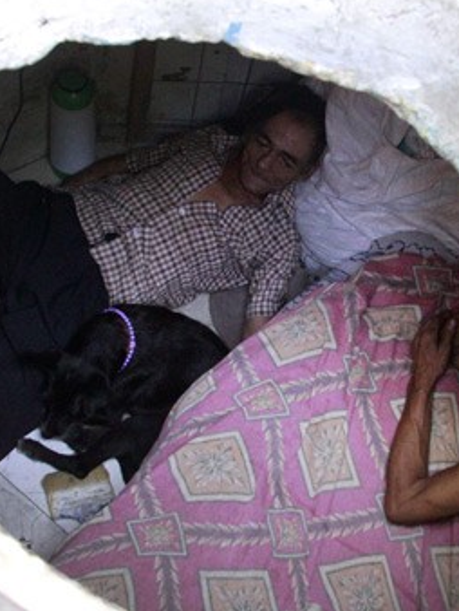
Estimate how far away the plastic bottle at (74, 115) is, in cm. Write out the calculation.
Endpoints: (71, 65), (71, 176)
Real span ~ 38.0 cm
Span in pixels = 176 - 65 = 111 px
Focal length ~ 1090 px
Distance from the camera = focal length * real span / span in pixels = 1090 * 38.0 / 111 = 373.2 cm
